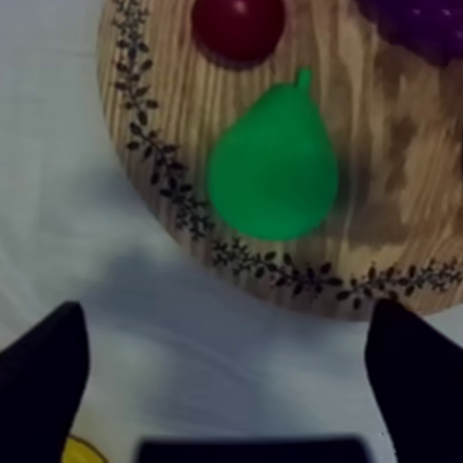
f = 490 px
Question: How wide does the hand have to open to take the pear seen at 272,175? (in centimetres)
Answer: About 6.5 centimetres

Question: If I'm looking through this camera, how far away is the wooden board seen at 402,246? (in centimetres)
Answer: About 28.9 centimetres

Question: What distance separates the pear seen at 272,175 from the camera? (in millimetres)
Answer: About 238 millimetres

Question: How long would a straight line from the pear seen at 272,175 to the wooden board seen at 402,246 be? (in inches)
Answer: About 4.2 inches

